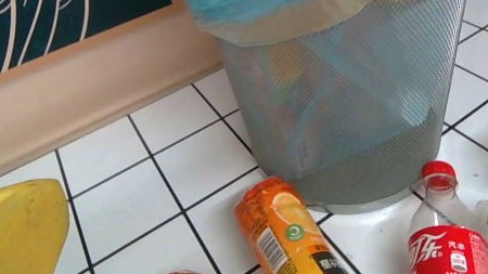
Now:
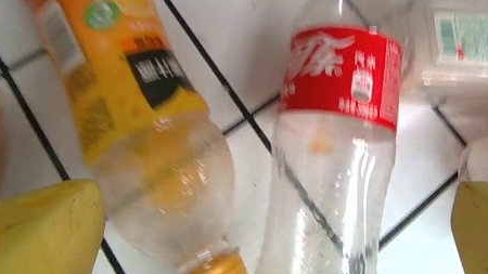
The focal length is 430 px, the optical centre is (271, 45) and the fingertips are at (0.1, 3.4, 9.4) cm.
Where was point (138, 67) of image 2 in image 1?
[319, 261]
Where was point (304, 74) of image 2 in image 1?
[419, 261]
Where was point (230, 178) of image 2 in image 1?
out of view
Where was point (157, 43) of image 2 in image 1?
[327, 249]
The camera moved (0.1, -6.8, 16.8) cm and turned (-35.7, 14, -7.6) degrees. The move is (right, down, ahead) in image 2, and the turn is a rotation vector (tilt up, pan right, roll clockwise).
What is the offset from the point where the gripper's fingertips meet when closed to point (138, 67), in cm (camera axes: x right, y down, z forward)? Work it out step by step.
Same point in image 1: (319, 261)
Lens distortion: small
With the camera's turn undone = (319, 261) rotated by (35.7, -14, 7.6) degrees = (202, -26)
Disparity in y = -26 - 67 = -93 px
Pixels from centre = -26 - 45 = -71 px
Depth = (focal length * move down - pixels from centre * move ahead) / disparity = (430 * (-6.8) - (-71) * 16.8) / (-93) = (-2924 - (-1192.8)) / (-93) = -1731.2 / (-93) = 18.6 cm
Right of the camera = (x - centre x) * depth / focal length = (138 - 271) * 18.6 / 430 = -5.8 cm
Down from the camera = (y - centre y) * depth / focal length = (67 - 45) * 18.6 / 430 = 1.0 cm
Offset = (right, down, depth) - fingertips = (-5.8, 1.0, 18.6) - (0.1, 3.4, 9.4) = (-5.9, -2.4, 9.2) cm
If I closed now, would that point be between the fingertips? no
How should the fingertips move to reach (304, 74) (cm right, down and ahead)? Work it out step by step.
Same point in image 1: (419, 261)
Lens distortion: small
With the camera's turn undone = (419, 261) rotated by (35.7, -14, 7.6) degrees = (288, -18)
Disparity in y = -18 - 74 = -92 px
Pixels from centre = -18 - 45 = -63 px
Depth = (focal length * move down - pixels from centre * move ahead) / disparity = (430 * (-6.8) - (-63) * 16.8) / (-92) = (-2924 - (-1058.4)) / (-92) = -1865.6 / (-92) = 20.3 cm
Right of the camera = (x - centre x) * depth / focal length = (304 - 271) * 20.3 / 430 = 1.6 cm
Down from the camera = (y - centre y) * depth / focal length = (74 - 45) * 20.3 / 430 = 1.4 cm
Offset = (right, down, depth) - fingertips = (1.6, 1.4, 20.3) - (0.1, 3.4, 9.4) = (1.5, -2.0, 10.9) cm
If I closed now, would that point be between the fingertips? no
